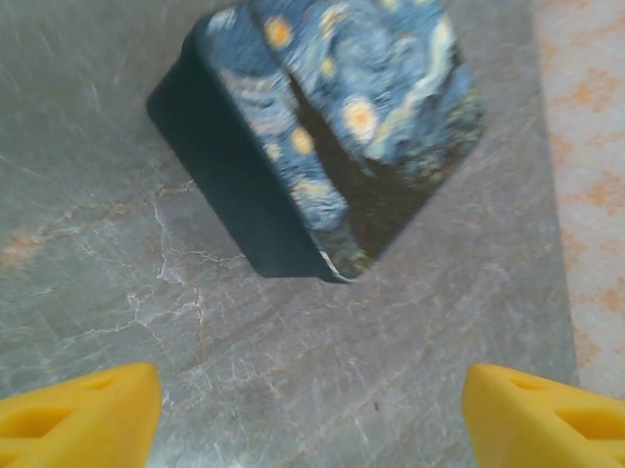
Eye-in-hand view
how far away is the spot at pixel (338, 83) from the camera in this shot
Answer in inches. 7.4 in.
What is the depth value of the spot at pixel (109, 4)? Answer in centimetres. 20.1 cm.
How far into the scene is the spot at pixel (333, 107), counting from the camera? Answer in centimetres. 18.6 cm.
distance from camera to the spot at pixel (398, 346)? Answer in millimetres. 308 mm.
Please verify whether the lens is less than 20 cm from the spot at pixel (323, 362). No.
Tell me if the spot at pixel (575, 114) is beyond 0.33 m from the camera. Yes.
